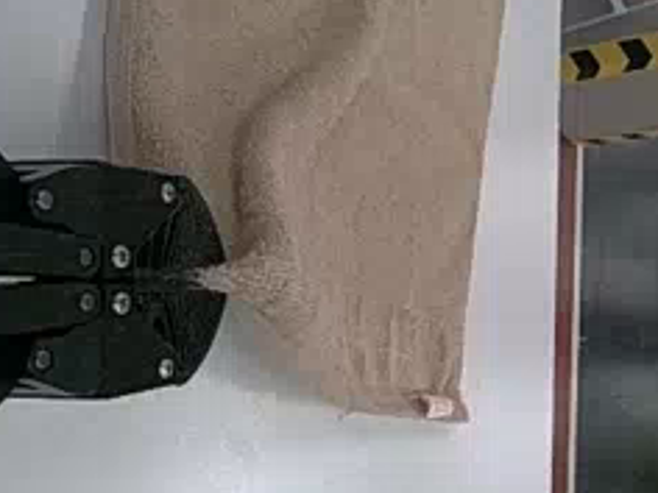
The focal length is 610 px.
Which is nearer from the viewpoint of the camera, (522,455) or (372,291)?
(372,291)

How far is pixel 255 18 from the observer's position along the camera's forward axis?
0.308 metres

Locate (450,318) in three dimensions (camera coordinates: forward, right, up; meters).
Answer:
(0.409, 0.084, -0.050)

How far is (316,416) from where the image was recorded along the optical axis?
32.7 cm

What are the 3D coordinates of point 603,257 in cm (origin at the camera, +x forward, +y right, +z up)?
(337.3, 161.8, -6.2)

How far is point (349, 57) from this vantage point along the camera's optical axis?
0.336m

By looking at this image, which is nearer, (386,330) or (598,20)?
(386,330)

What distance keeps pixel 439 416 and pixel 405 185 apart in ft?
0.513

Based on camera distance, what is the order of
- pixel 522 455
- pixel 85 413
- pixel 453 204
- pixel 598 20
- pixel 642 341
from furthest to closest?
pixel 642 341 > pixel 598 20 > pixel 522 455 > pixel 453 204 > pixel 85 413

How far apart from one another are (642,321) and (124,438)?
4.494m

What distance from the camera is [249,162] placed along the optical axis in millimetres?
296

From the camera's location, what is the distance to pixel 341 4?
34.1 centimetres

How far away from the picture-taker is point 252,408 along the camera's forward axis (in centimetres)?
29.7

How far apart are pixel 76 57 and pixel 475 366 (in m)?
0.331

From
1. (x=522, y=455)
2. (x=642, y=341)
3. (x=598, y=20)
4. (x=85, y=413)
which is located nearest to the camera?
(x=85, y=413)

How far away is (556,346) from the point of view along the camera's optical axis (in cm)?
272.6

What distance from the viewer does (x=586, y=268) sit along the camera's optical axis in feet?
10.239

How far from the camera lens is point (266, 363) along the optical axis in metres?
0.304

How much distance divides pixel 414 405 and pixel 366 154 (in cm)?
15.9

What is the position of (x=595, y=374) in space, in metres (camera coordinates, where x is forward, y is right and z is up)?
(3.175, 1.486, -0.718)

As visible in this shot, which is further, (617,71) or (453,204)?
(617,71)

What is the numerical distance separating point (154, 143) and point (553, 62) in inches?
18.79

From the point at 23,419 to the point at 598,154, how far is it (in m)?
3.615
